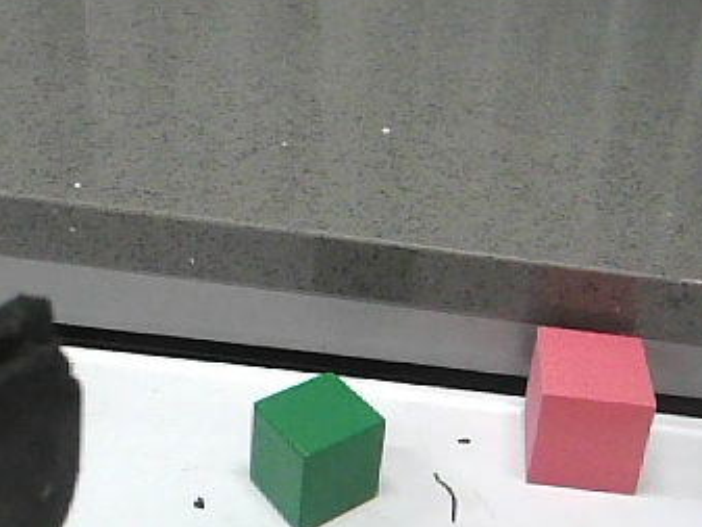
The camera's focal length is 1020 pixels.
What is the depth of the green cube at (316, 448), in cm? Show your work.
True size: about 7.5 cm
Opposite edges: (253, 480), (382, 416)
Size in the image = sqrt((382 - 253)^2 + (480 - 416)^2) = 144 px
Distance from the camera = focal length * true size / size in the image = 1020 * 7.5 / 144 = 53.1 cm
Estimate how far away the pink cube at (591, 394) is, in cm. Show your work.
True size: about 8.1 cm
Opposite edges: (581, 488), (598, 335)
Size in the image = sqrt((598 - 581)^2 + (488 - 335)^2) = 154 px
Distance from the camera = focal length * true size / size in the image = 1020 * 8.1 / 154 = 53.6 cm
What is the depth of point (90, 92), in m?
0.703
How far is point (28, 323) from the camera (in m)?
0.085
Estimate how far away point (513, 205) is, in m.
0.631
